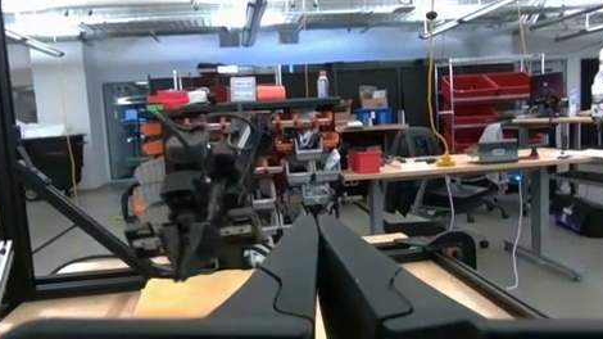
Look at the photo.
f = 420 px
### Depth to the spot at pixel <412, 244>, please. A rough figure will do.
0.8 meters

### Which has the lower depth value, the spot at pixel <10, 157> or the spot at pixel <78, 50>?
The spot at pixel <10, 157>

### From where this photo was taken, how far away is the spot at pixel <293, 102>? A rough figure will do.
2.3 meters

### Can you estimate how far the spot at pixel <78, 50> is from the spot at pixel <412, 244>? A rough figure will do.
5.3 meters

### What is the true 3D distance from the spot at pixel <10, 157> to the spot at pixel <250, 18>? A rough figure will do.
4.5 meters

